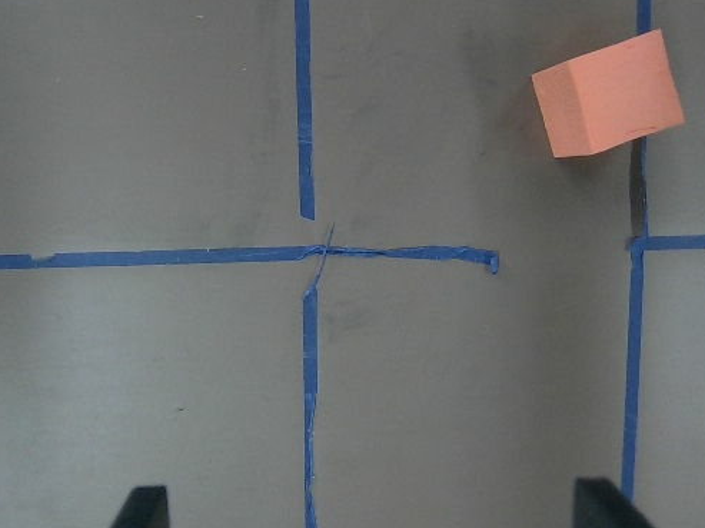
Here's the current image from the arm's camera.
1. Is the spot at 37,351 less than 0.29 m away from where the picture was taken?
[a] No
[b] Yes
a
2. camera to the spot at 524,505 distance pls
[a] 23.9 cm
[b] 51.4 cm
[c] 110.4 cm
b
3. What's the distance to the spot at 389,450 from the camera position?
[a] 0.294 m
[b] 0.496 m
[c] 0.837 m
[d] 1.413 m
b
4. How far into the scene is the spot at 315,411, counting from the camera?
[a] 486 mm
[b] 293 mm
a
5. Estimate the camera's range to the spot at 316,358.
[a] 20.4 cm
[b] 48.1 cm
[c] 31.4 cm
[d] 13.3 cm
b
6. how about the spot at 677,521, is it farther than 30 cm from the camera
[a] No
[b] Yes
b
